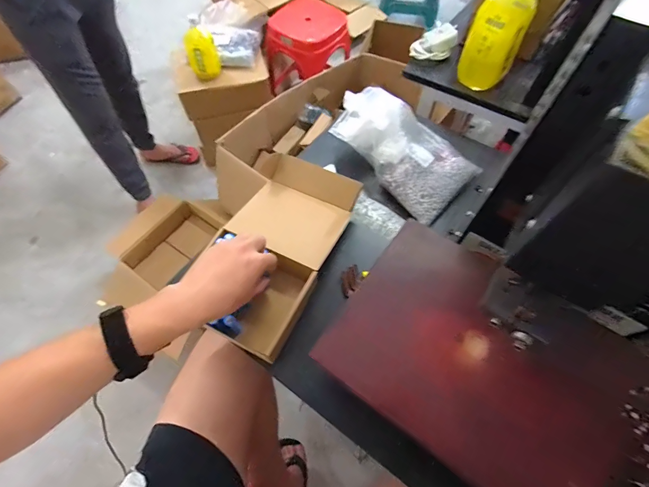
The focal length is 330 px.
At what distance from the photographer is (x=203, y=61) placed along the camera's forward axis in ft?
4.155

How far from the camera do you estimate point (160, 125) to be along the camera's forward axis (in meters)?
1.756

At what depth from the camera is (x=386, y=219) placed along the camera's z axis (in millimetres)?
581

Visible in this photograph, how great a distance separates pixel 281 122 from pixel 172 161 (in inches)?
26.46

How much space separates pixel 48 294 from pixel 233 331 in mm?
1208

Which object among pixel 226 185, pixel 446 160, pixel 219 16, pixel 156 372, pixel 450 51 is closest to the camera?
pixel 446 160

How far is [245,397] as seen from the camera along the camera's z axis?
1.948ft

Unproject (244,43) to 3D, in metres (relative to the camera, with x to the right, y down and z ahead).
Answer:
(-0.325, -0.810, 1.349)

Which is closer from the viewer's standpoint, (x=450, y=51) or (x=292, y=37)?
(x=450, y=51)

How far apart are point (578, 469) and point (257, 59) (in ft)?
4.801

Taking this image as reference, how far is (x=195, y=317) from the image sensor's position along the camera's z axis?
0.358 meters

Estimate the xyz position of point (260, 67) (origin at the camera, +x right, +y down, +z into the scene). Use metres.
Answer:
(-0.252, -0.693, 1.315)

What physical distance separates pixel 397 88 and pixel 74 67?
107.2cm

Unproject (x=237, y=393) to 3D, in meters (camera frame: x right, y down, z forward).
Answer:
(-0.153, 0.265, 0.587)

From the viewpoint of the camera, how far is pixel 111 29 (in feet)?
3.627

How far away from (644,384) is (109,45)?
1609 mm

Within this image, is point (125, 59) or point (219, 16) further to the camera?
point (219, 16)

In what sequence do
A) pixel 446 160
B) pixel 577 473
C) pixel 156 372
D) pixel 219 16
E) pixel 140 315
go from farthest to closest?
pixel 219 16 > pixel 156 372 > pixel 446 160 > pixel 577 473 > pixel 140 315

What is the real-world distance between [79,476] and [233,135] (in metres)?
1.123

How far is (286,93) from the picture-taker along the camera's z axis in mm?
1193

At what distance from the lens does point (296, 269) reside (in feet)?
1.582

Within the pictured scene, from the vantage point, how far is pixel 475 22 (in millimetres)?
617
